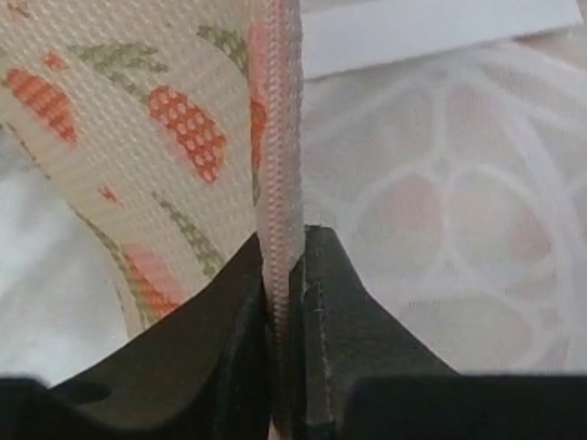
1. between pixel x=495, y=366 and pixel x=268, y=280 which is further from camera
pixel x=495, y=366
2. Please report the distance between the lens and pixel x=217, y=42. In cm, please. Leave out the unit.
13.3
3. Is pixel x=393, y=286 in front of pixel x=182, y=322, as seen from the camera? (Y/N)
N
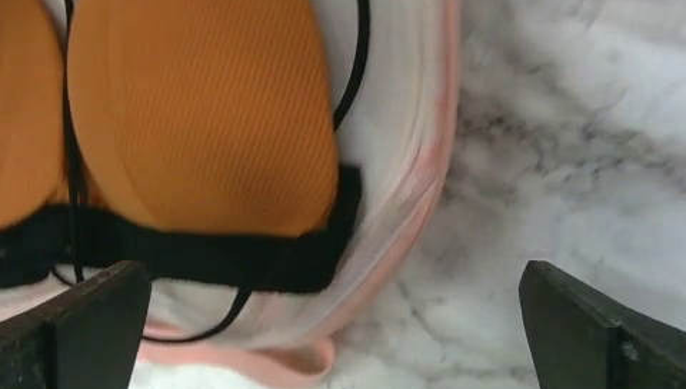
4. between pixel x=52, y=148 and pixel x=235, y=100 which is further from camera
pixel x=52, y=148
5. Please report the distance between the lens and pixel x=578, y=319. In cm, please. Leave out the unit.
11.0
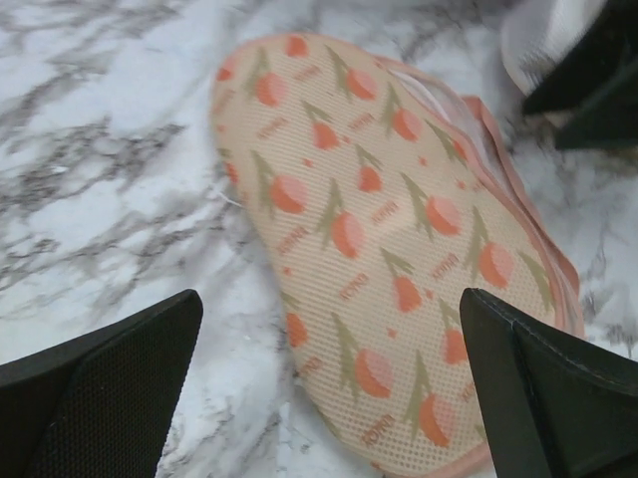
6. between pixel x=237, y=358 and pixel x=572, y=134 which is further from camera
pixel x=237, y=358
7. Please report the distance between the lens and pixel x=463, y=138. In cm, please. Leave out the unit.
31.2
